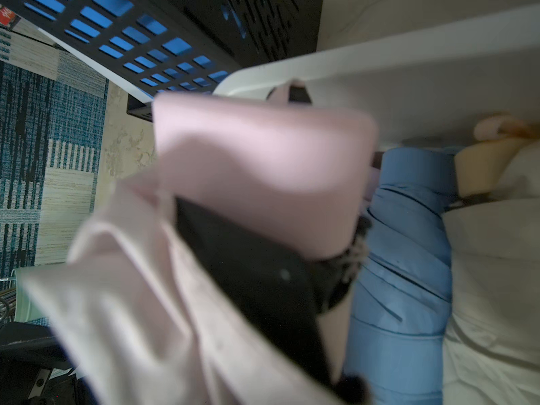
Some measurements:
What's the z-distance of the blue folded umbrella at <404, 245> from the camera, in centimetres?
Answer: 13.2 centimetres
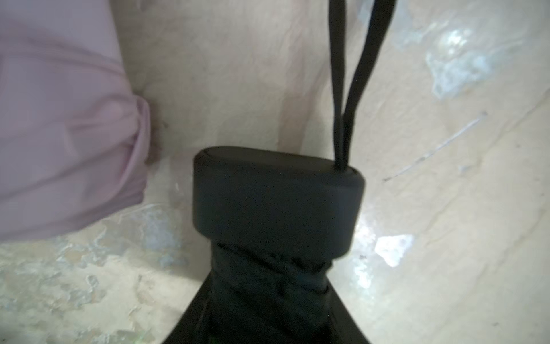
What's the z-distance of the spot at pixel <421, 263> from the camera, in centimetres?
Answer: 9.0 centimetres
